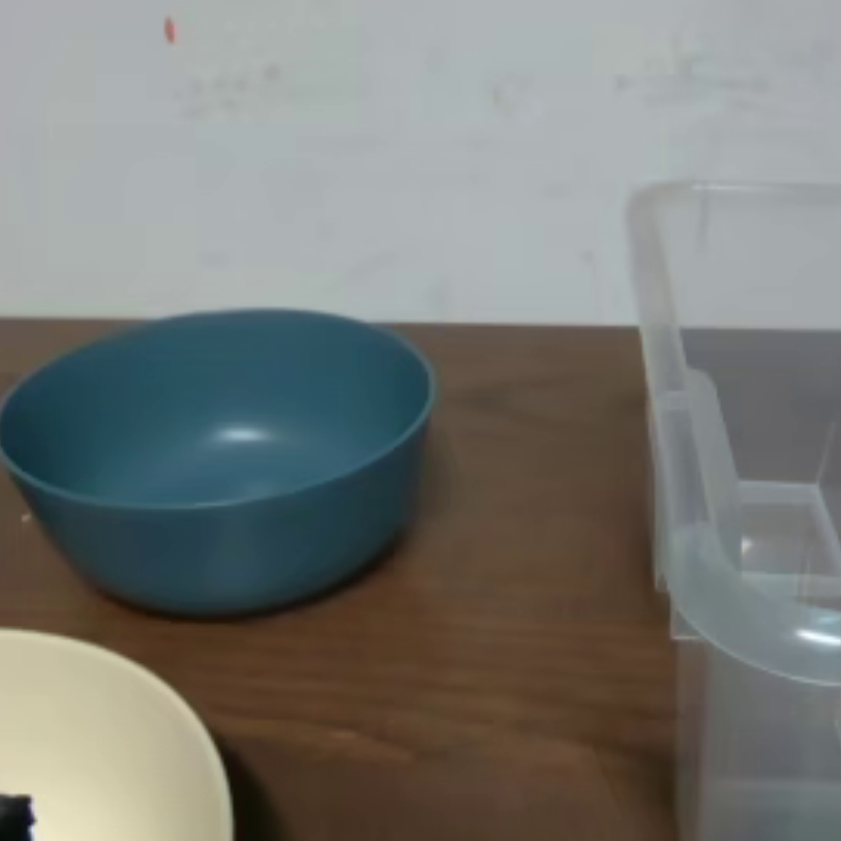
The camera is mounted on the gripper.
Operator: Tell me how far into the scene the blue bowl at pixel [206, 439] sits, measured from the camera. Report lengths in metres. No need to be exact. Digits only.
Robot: 0.47
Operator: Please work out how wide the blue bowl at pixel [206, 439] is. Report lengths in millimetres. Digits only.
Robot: 149
